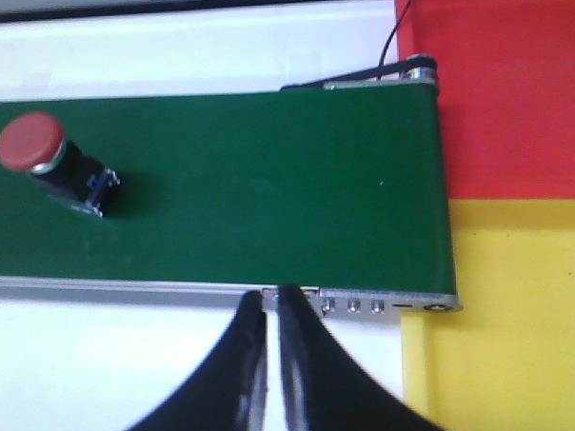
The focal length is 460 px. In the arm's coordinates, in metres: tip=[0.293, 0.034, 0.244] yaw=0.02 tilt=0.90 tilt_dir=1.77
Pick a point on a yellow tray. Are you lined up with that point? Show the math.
Yellow tray: pixel (489, 367)
Going straight down, the gripper lands at: (287, 337)
Offset right in the image ≈ 0.088 m
Offset up in the image ≈ 0.021 m (measured parallel to the ground, though from here the point appears below the landing spot)
Image right, in the arm's axes = (cos(yaw), sin(yaw)) = (cos(0.02), sin(0.02)) = (1.000, 0.020)
Image up, in the arm's axes = (-sin(yaw), cos(yaw)) = (-0.020, 1.000)
Move = offset right × image right + offset up × image up = 0.088 × (1.000, 0.020) + 0.021 × (-0.020, 1.000) = (0.088, 0.023) m
New position = tip + move = (0.293, 0.034) + (0.088, 0.023) = (0.381, 0.057) m
Distance to move = √(0.088² + 0.023²) = 0.091 m
Lined up (within 0.02 m)? 0.091 ≥ 0.02, so no
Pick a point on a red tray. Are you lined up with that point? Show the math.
Red tray: pixel (500, 37)
Going straight down, the gripper lands at: (287, 337)
Offset right in the image ≈ 0.158 m
Offset up in the image ≈ 0.284 m
Image right, in the arm's axes = (cos(yaw), sin(yaw)) = (cos(0.02), sin(0.02)) = (1.000, 0.020)
Image up, in the arm's axes = (-sin(yaw), cos(yaw)) = (-0.020, 1.000)
Move = offset right × image right + offset up × image up = 0.158 × (1.000, 0.020) + 0.284 × (-0.020, 1.000) = (0.152, 0.287) m
New position = tip + move = (0.293, 0.034) + (0.152, 0.287) = (0.445, 0.321) m
Distance to move = √(0.152² + 0.287²) = 0.325 m
Lined up (within 0.02 m)? 0.325 ≥ 0.02, so no
